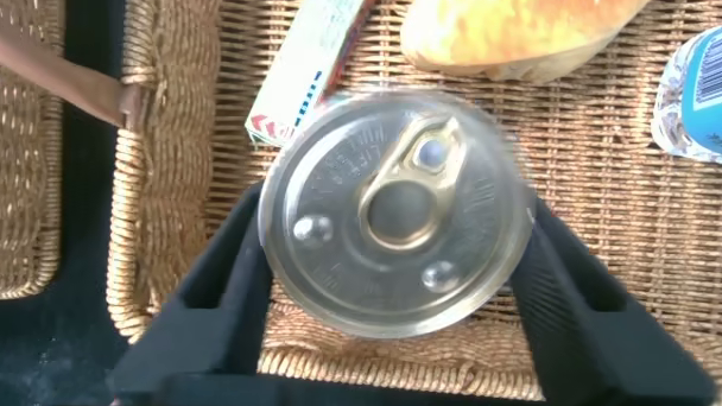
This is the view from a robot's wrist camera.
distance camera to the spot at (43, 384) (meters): 0.213
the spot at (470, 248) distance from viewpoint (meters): 0.096
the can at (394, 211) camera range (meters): 0.093
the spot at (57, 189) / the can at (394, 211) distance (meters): 0.212
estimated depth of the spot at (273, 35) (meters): 0.206
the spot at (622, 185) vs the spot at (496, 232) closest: spot at (496, 232)
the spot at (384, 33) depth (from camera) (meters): 0.201
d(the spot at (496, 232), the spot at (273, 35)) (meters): 0.167
